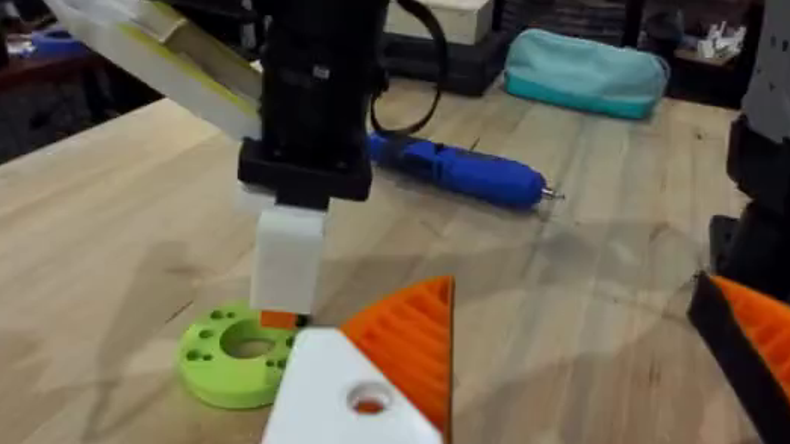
Q1. Of the two, the screwdriver and the green disc, which one is farther back?
A1. the screwdriver

Q2. How much is the width of the teal pouch?
A2. 3.9 inches

Q3. Give me the longest visible dimension of the teal pouch.
A3. 8.9 inches

